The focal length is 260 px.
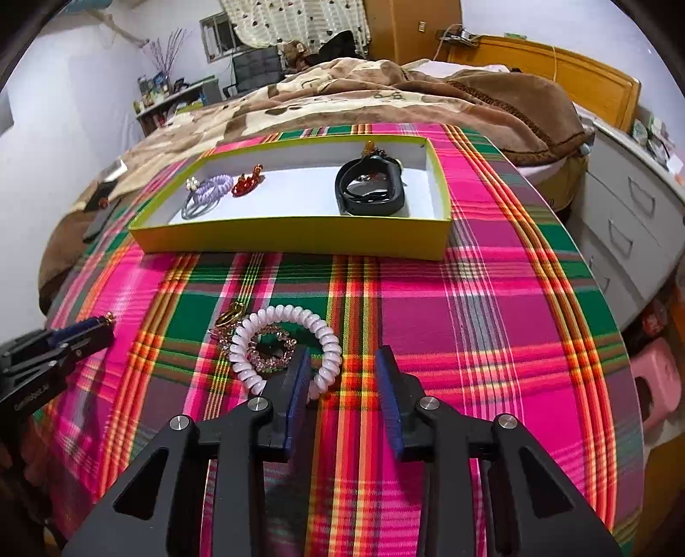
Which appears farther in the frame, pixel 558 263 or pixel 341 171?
pixel 341 171

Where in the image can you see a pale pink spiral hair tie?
[285, 347]

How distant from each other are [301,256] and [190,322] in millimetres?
90

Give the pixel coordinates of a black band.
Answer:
(370, 189)

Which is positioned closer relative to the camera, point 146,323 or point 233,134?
point 146,323

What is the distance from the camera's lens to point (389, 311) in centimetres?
14.5

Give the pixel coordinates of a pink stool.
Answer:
[659, 377]

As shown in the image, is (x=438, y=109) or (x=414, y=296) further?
(x=438, y=109)

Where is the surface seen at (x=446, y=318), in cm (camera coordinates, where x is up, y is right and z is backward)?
(-1.7, 5.9, -13.8)

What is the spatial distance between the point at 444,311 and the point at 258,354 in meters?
0.104

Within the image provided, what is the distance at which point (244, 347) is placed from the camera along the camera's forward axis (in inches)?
4.87

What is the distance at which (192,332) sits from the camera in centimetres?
15.0

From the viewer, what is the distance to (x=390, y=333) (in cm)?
13.7

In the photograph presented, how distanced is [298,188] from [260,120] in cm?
61.8

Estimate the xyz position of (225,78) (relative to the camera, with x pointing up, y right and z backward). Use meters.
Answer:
(1.924, -1.062, -1.678)

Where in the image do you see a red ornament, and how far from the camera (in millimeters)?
[246,183], 250 millimeters

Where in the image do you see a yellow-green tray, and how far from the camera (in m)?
(300, 247), 0.176 m

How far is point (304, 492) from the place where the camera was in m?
0.089

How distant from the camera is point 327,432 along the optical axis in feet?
0.353

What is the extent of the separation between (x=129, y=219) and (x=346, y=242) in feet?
1.101

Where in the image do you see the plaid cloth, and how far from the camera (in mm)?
[492,321], 132 mm

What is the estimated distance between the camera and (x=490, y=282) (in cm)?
14.9

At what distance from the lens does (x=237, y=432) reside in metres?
0.063
